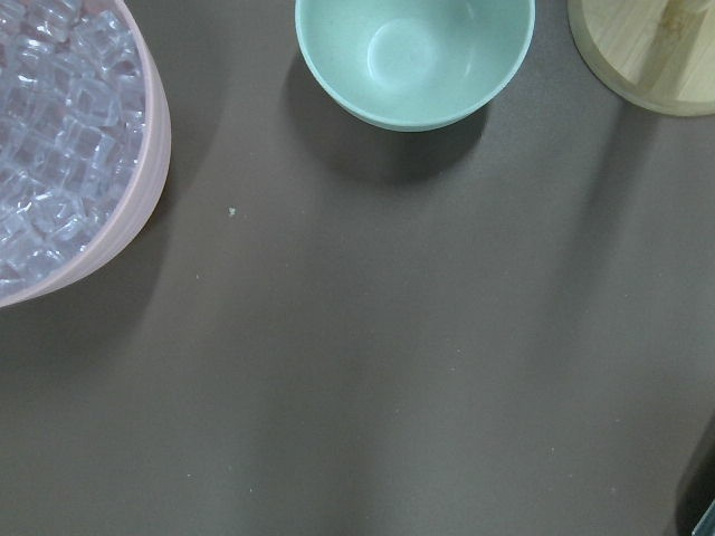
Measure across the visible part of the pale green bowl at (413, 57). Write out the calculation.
Actual span ≈ 11.9 cm
Edge pixels: (306, 65), (521, 65)
Span in the image = 521 − 306 = 215 px
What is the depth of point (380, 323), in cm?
33.3
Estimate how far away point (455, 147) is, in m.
0.341
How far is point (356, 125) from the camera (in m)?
0.345
